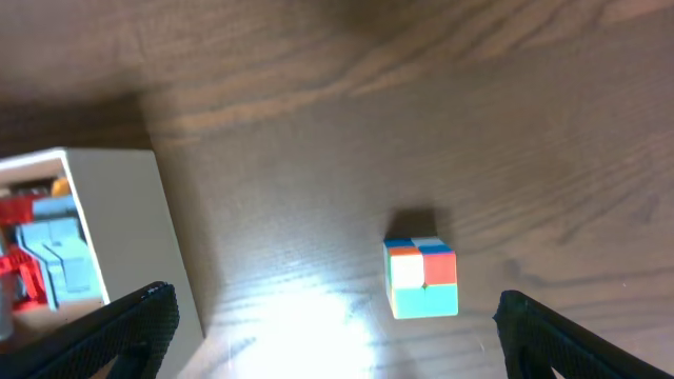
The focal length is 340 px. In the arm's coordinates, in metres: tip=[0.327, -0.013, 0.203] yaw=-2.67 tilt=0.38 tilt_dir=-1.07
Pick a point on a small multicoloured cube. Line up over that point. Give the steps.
Small multicoloured cube: pixel (423, 276)
Spot straight below the gripper: (337, 214)
Error right in the picture ≈ 0.067 m
Error up in the picture ≈ -0.041 m
Picture right, in the arm's axes = (cos(yaw), sin(yaw)) = (cos(-2.67), sin(-2.67)) = (-0.891, -0.454)
Picture up, in the arm's axes = (-sin(yaw), cos(yaw)) = (0.454, -0.891)
Move = error right * picture right + error up * picture up = 0.067 * (-0.891, -0.454) + (-0.041) * (0.454, -0.891) = (-0.078, 0.006) m
New position = tip + move = (0.327, -0.013) + (-0.078, 0.006) = (0.249, -0.007) m
Distance to move = sqrt((-0.078)^2 + 0.006^2) = 0.078 m
Already lined up (within 0.02 m)? 0.078 >= 0.02, so no
